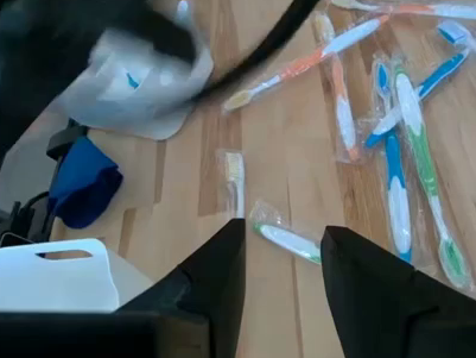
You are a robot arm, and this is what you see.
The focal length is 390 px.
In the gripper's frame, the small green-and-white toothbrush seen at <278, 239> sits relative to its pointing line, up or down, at 10.9 cm down.
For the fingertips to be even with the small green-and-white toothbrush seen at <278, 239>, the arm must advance 18.0 cm.
